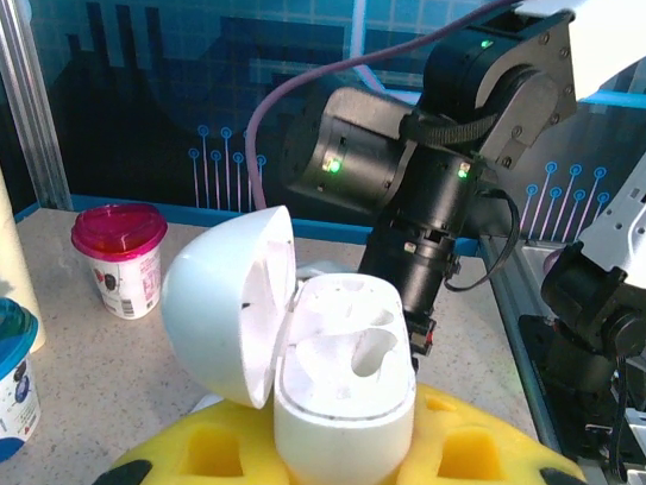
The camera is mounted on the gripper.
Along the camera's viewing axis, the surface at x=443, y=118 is twenty-six centimetres out.
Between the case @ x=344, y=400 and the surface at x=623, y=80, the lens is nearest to the case @ x=344, y=400.
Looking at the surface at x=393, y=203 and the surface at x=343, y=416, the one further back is the surface at x=393, y=203.
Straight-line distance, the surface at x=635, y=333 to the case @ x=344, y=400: forty-two centimetres.
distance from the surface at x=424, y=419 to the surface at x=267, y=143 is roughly sixty-nine centimetres
